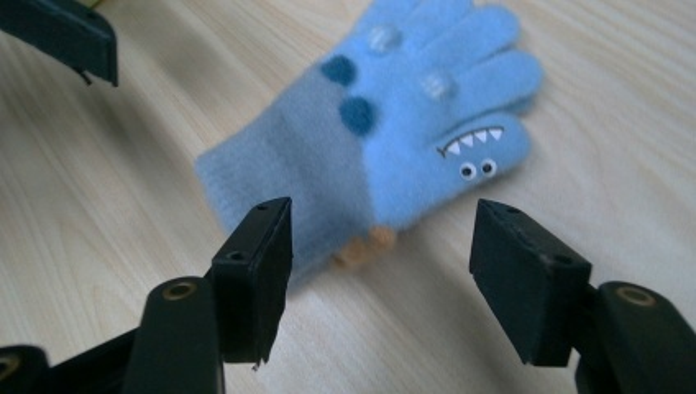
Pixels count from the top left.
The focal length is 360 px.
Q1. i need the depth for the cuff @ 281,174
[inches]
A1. The camera is 4.9in from the cuff @ 281,174.

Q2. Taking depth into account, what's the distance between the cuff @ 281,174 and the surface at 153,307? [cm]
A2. Best guess: 7.0cm.

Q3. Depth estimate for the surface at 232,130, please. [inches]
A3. Approximately 6.5in.

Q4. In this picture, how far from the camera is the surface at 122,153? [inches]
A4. Around 7.0in.

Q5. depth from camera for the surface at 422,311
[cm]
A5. Depth: 12.7cm.

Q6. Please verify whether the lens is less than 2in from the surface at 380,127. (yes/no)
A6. No.

